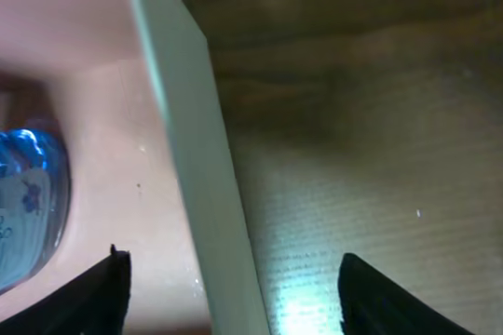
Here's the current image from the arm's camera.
Which direction and how far sideways to align the fingertips with the small bottle at (4, 168), in inches? Answer in a sentence.

The off-center distance of the small bottle at (4, 168) from the gripper centerline is 3.7 inches to the left.

How far must I push the gripper forward so the fingertips line up with the small bottle at (4, 168), in inches? Answer in a sentence.

The small bottle at (4, 168) lies ahead of the gripper tips, along the gripper axis, by 1.5 inches.

Seen from my wrist camera, is the small bottle at (4, 168) above or below my line, and how far, in inches? Answer in a sentence.

Seen from the wrist camera, the small bottle at (4, 168) sits off the gripper axis vertically, at 0.8 inches up.

